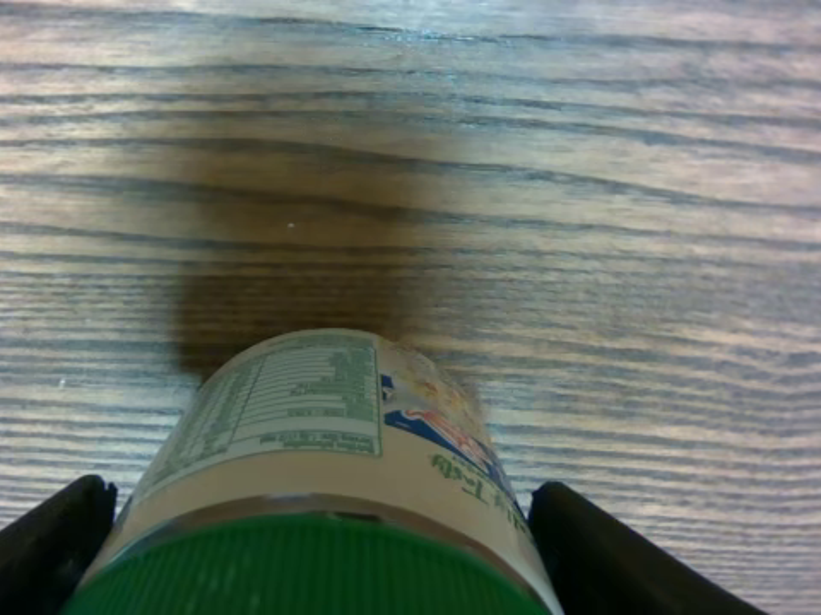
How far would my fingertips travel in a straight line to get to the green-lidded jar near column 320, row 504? My estimate: 1.3 in.
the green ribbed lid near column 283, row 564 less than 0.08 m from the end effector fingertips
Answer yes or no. yes
